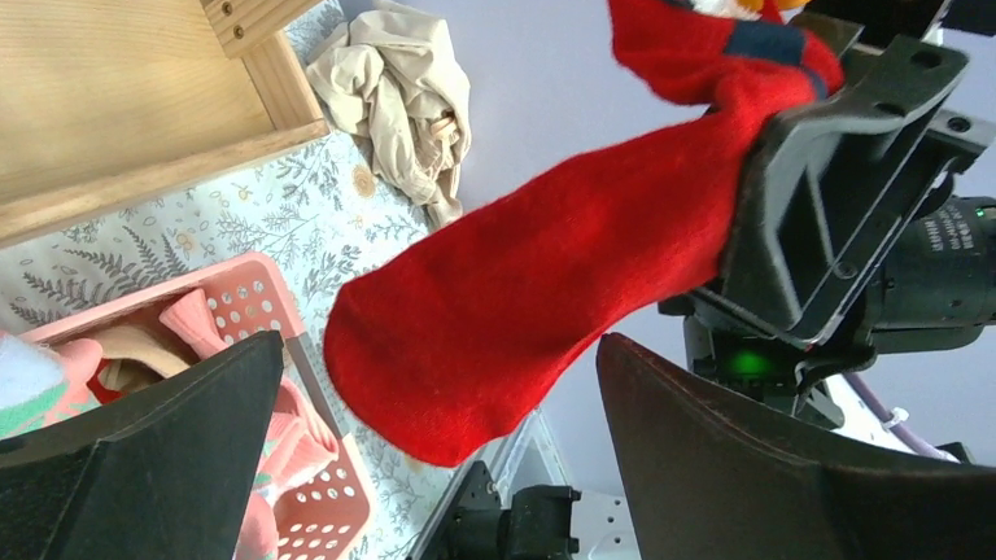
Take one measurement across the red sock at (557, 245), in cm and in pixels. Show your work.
True size ≈ 15.1 cm
Opposite edges: (397, 445), (736, 24)
Apparent size = √((736 − 397)² + (445 − 24)²) = 541 px
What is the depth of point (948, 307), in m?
0.23
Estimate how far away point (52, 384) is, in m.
0.23
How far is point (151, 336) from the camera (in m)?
0.36
